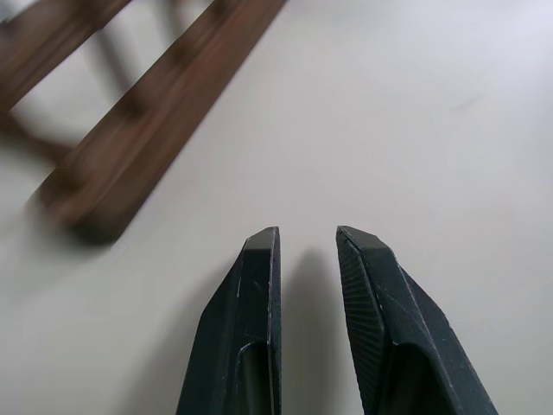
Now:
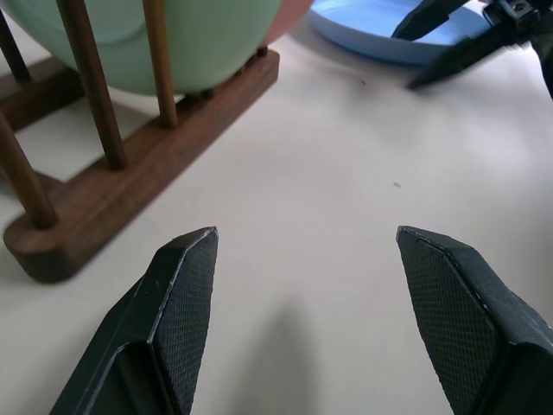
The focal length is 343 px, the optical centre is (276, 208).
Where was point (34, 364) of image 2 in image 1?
[97, 332]
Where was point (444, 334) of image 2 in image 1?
on the gripper
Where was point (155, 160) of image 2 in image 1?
[178, 98]
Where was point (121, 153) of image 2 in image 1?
[138, 96]
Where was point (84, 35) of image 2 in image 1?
out of view
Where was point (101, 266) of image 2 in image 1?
[142, 225]
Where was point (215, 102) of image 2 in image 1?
[234, 18]
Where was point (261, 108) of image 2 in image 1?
[287, 19]
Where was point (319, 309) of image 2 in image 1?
hidden
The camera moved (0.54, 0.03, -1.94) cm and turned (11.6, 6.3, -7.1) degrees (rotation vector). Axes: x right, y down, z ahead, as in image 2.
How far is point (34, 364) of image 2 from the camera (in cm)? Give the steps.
Same point in image 1: (97, 332)
Lens distortion: small
With the camera's turn undone = (97, 332) rotated by (-11.6, -6.3, 7.1) degrees = (3, 400)
Parallax in y = 400 - 364 = 36 px
Pixels from centre = 400 - 208 = 192 px
Depth = (focal length * move down - pixels from centre * move ahead) / parallax = (343 * 0.03 - 192 * (-1.94)) / 36 = (10.29 - (-372.48)) / 36 = 382.77 / 36 = 10.6 cm
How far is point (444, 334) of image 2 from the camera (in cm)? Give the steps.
Same point in image 1: it moves with the camera, so can't triangulate
Depth: about 7.5 cm
